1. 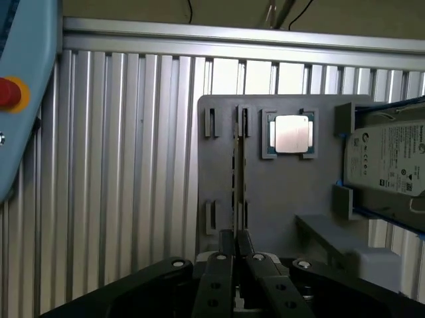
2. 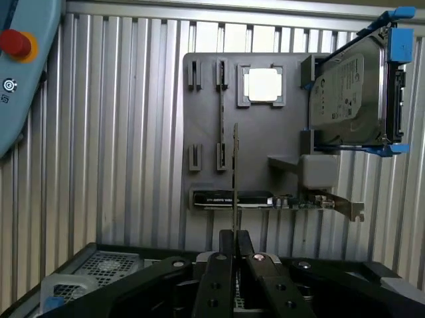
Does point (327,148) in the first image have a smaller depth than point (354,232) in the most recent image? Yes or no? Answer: Yes.
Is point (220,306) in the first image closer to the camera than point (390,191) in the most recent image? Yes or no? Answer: Yes.
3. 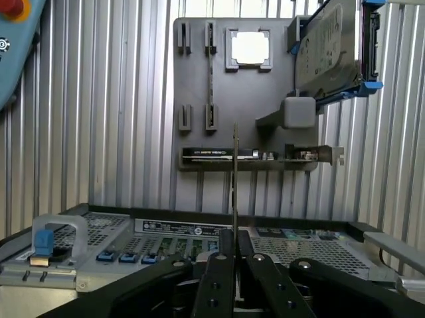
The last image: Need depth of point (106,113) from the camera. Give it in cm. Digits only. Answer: 37
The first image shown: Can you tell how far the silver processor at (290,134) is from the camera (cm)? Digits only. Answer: 29
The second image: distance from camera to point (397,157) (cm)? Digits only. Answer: 38
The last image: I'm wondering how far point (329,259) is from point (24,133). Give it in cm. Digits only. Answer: 43
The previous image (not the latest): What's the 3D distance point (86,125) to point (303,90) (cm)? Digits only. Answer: 30
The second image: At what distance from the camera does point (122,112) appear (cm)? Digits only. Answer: 36
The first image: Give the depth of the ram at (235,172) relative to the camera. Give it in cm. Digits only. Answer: 31
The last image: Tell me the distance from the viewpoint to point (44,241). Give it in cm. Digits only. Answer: 22
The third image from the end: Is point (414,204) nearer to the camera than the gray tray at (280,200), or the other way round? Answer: point (414,204)
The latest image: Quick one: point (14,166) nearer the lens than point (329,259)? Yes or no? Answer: No.
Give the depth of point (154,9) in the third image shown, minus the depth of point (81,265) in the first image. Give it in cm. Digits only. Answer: 5
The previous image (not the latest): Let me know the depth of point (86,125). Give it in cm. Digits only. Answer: 36
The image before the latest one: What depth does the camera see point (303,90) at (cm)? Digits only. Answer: 36
